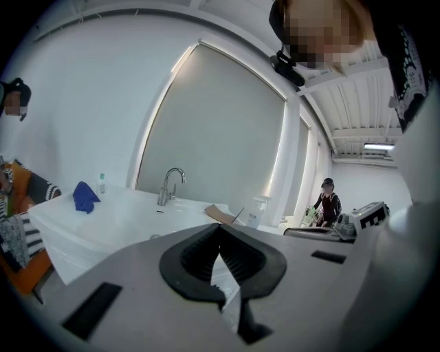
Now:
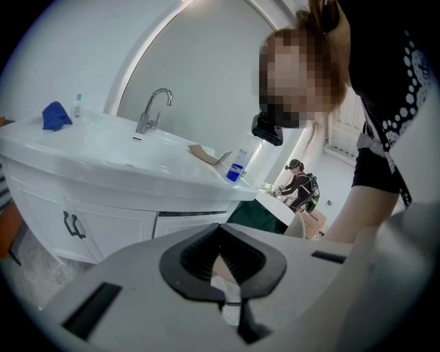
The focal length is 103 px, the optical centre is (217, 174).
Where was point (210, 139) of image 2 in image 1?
[221, 193]
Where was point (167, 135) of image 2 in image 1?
[184, 202]
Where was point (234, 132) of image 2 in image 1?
[242, 181]
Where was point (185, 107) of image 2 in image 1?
[196, 171]
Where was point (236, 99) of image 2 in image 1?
[237, 152]
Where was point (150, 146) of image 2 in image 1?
[172, 217]
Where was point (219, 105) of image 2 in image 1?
[224, 162]
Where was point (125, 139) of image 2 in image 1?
[150, 213]
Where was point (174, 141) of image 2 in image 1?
[192, 207]
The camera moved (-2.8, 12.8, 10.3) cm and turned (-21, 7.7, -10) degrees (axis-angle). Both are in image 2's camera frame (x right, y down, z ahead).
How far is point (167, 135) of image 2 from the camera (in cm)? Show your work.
In image 1: (184, 202)
Lens distortion: too large to triangulate
Estimated depth ≈ 57.9 cm
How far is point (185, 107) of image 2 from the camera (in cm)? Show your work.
In image 1: (196, 171)
Lens distortion: too large to triangulate
Estimated depth ≈ 70.6 cm
